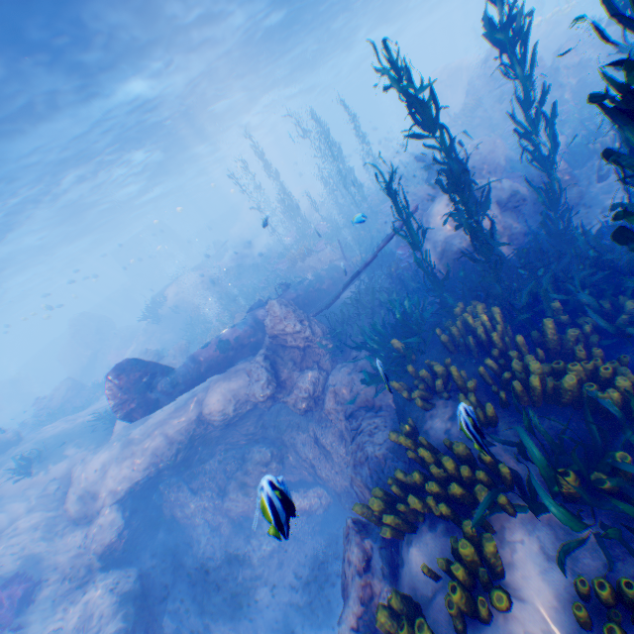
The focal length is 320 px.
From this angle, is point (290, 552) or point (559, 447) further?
point (290, 552)

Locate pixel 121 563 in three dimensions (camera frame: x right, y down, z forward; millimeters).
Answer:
(-6278, 7899, 10172)

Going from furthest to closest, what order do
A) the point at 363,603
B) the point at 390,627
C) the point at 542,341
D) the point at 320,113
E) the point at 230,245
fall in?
the point at 320,113 > the point at 230,245 > the point at 542,341 > the point at 363,603 > the point at 390,627

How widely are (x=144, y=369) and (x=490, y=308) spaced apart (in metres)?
9.81

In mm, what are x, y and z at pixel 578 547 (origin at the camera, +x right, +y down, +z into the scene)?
(2626, 2317, 3189)

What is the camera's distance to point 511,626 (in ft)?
10.2

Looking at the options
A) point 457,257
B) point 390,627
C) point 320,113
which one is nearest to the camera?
point 390,627

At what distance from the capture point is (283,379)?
1016 cm

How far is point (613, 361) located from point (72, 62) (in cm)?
1835

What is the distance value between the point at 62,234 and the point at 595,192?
1588 inches

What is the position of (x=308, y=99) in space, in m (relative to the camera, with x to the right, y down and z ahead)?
(-1.27, -32.88, 47.94)

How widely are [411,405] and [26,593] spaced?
1267 cm

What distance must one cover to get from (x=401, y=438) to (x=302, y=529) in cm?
1047

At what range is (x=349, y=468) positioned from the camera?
6.45 meters

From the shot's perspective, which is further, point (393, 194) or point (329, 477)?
point (329, 477)

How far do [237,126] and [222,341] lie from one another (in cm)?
3355

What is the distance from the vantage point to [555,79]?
46.4ft

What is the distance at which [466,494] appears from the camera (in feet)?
12.6

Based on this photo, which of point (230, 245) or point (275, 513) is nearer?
point (275, 513)

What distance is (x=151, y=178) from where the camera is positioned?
33.2 meters

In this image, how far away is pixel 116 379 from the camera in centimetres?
955

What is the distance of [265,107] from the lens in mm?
36219

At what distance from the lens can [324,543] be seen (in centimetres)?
1300
